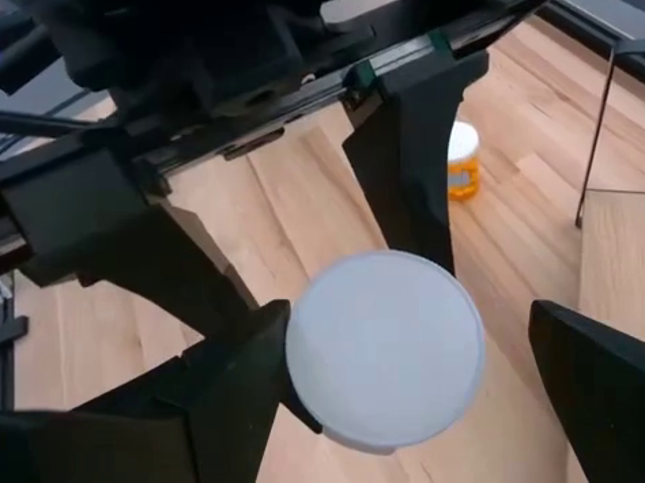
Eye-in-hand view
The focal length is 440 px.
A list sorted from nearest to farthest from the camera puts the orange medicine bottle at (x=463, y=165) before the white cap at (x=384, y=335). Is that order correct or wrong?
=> wrong
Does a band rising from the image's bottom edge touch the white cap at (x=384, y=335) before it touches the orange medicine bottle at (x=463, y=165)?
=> yes
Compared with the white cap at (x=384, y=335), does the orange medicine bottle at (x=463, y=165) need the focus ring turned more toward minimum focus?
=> no
